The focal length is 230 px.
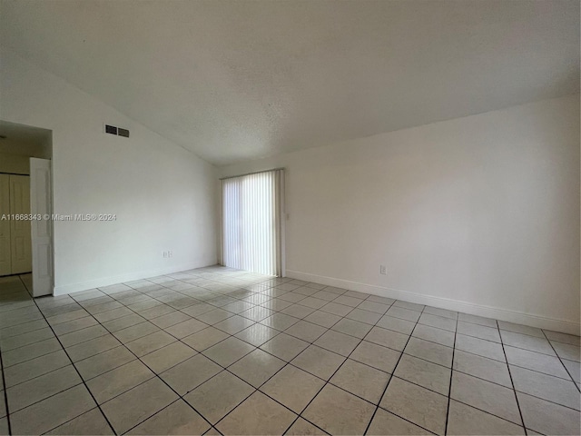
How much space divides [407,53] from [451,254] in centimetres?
241

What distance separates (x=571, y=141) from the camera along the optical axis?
2.39 meters

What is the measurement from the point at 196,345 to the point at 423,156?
3.57 meters

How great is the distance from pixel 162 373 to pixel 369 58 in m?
3.44

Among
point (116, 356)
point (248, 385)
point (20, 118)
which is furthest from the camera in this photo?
point (20, 118)

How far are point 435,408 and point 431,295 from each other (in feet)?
6.32

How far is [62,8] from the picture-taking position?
2.54 metres

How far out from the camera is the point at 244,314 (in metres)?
2.97

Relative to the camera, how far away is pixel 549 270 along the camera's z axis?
252 cm

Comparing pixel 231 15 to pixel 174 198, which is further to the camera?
pixel 174 198

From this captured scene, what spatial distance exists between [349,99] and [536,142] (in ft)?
6.88

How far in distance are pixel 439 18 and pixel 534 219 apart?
2.31m

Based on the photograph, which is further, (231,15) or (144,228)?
(144,228)

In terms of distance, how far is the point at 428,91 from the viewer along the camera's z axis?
8.67 ft

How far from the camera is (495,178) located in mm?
2760

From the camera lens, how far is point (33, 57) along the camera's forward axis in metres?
3.32

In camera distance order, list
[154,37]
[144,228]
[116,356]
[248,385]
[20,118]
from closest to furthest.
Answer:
[248,385]
[116,356]
[154,37]
[20,118]
[144,228]

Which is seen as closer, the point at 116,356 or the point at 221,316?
the point at 116,356

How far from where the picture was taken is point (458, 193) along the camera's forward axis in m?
2.96

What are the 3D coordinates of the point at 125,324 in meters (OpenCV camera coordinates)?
(-1.92, 1.24, 2.72)

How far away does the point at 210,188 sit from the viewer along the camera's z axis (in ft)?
19.3

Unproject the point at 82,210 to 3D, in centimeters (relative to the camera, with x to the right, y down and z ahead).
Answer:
(-351, -13, 393)

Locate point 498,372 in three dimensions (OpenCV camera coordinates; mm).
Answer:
(1672, 1242, 1871)
